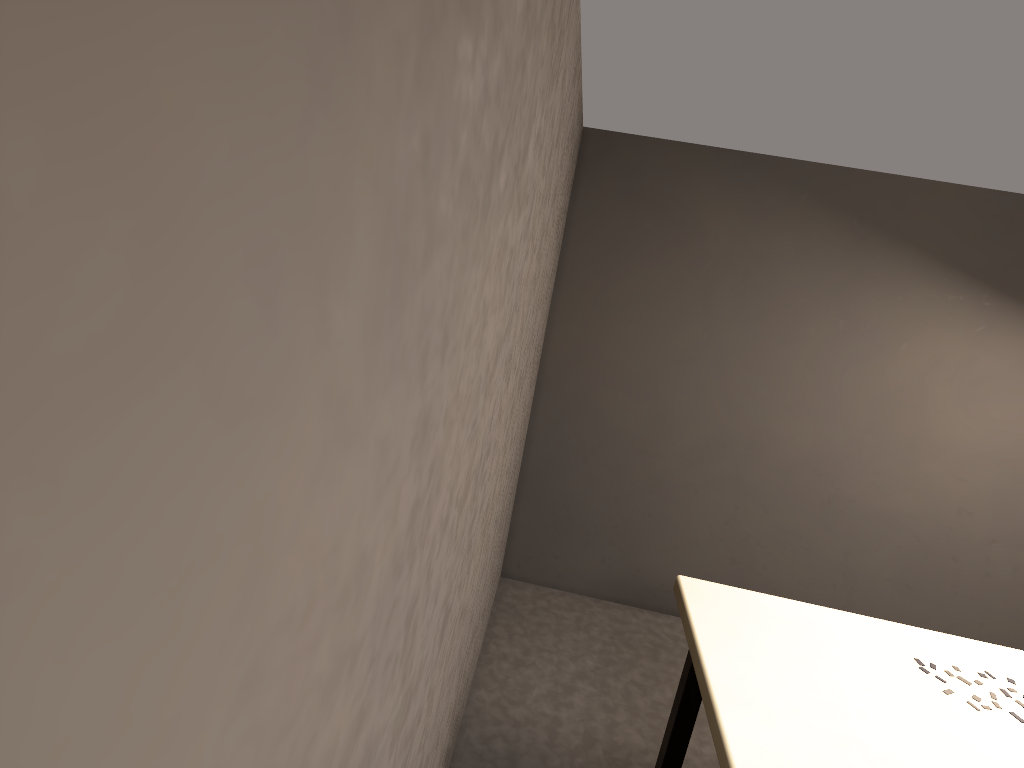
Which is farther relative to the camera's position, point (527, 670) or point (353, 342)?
point (527, 670)

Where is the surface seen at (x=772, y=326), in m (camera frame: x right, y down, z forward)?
(1.149, -0.254, 2.450)

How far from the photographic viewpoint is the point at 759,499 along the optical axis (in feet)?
8.627

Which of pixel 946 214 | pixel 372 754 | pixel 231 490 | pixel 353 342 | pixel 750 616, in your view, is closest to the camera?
pixel 231 490

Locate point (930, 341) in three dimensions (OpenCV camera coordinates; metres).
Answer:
(1.793, -0.182, 2.380)

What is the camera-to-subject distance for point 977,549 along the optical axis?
254.9 centimetres

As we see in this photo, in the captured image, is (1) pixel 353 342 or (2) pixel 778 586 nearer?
(1) pixel 353 342

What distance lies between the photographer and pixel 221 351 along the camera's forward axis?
0.641 feet

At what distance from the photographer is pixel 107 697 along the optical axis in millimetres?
172

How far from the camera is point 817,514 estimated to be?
2.610m

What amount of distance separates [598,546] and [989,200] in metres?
2.222

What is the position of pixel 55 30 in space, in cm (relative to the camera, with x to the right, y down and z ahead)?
(-9.7, -7.5, 11.8)

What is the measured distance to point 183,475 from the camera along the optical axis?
0.188 m

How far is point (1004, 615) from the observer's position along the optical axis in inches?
102.40

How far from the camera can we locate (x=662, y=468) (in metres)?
2.657

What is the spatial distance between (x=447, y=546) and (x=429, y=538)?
0.169 metres

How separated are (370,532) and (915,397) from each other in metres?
2.758

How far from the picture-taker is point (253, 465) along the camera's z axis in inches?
9.12

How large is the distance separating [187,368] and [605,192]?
2440 mm

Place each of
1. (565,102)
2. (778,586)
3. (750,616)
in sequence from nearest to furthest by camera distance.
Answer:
(565,102), (750,616), (778,586)

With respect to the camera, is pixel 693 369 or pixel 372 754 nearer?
pixel 372 754

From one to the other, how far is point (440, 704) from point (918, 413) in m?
2.393

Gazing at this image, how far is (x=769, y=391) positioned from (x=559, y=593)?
1.427 meters
